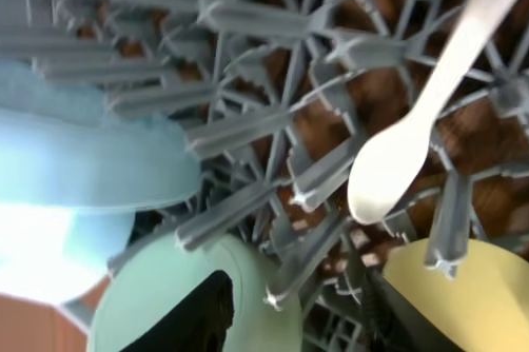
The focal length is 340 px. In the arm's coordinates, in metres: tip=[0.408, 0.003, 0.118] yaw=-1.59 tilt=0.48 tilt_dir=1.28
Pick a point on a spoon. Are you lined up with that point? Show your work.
Spoon: at (424, 131)
Going straight down, the gripper lands at: (370, 191)
Offset right in the picture ≈ 0.019 m
Offset up in the picture ≈ 0.030 m
Picture right, in the arm's axes = (cos(yaw), sin(yaw)) = (cos(-1.59), sin(-1.59)) = (-0.019, -1.000)
Picture up, in the arm's axes = (-sin(yaw), cos(yaw)) = (1.000, -0.019)
Move = offset right * picture right + offset up * picture up = 0.019 * (-0.019, -1.000) + 0.030 * (1.000, -0.019) = (0.030, -0.020) m
Target = tip + move = (0.408, 0.003) + (0.030, -0.020) = (0.438, -0.017) m
Distance to move = sqrt(0.030^2 + (-0.020)^2) = 0.036 m
Lined up (within 0.02 m)? 0.036 >= 0.02, so no
